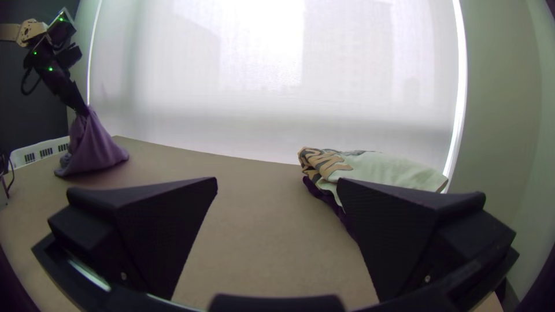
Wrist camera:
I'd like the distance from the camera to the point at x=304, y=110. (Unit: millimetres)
about 613 millimeters
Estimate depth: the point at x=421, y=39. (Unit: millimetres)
about 491 millimeters
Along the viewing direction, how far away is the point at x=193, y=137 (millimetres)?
about 698 millimeters
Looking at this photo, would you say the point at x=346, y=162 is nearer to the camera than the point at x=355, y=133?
yes
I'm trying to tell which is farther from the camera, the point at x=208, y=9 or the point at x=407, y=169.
the point at x=208, y=9
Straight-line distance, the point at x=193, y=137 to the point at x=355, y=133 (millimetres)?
about 573 millimeters
